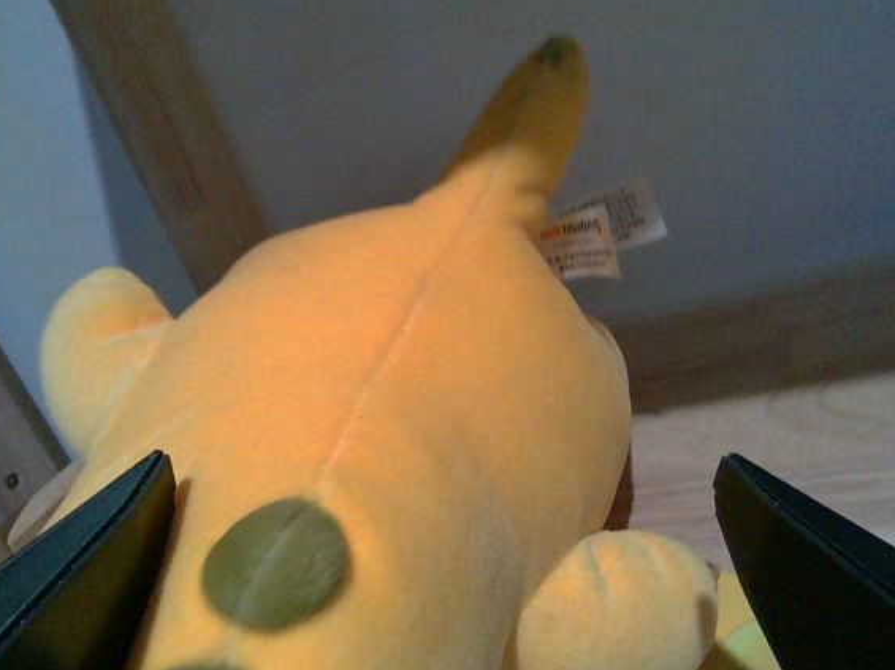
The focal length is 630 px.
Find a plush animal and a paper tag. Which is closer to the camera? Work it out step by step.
Plush animal: pixel (390, 412), depth ≈ 11.3 cm
Paper tag: pixel (575, 241), depth ≈ 19.3 cm
Depths: 11.3 < 19.3
Answer: plush animal
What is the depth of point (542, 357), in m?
0.15
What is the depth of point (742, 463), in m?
0.10
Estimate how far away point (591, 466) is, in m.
0.16
